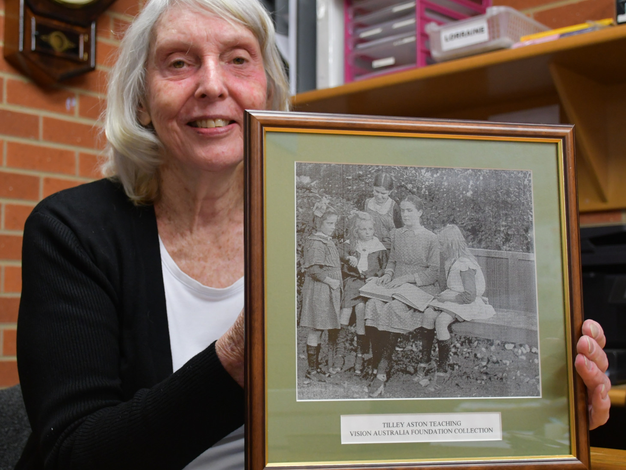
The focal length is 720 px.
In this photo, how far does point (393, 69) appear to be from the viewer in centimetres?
204

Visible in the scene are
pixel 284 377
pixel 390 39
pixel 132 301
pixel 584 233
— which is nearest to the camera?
pixel 284 377

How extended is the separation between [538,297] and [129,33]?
818mm

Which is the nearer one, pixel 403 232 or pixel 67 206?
pixel 403 232

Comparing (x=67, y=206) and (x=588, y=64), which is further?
(x=588, y=64)

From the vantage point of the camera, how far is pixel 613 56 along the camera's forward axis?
5.67 ft

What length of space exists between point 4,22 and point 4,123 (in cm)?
30

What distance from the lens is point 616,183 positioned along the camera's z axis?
6.39 ft

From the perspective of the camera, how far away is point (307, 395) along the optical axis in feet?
2.27

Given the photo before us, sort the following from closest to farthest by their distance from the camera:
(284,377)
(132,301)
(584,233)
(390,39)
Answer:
1. (284,377)
2. (132,301)
3. (584,233)
4. (390,39)

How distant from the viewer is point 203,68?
3.59 ft

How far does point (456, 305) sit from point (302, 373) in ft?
0.56

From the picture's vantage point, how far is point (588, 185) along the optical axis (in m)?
1.98

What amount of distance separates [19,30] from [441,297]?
1739 millimetres

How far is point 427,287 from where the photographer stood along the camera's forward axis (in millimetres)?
728

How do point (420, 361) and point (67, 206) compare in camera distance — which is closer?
point (420, 361)

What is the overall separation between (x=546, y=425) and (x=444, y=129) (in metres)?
0.32

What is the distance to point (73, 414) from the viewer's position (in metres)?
0.86

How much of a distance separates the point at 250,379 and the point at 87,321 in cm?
36

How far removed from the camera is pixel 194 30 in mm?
1103

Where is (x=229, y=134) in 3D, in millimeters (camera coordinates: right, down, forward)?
(-126, -152, 1086)

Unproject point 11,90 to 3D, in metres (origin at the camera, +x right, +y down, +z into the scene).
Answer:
(-0.88, -0.42, 2.07)

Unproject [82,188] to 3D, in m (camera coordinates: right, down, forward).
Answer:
(-0.37, -0.07, 1.14)
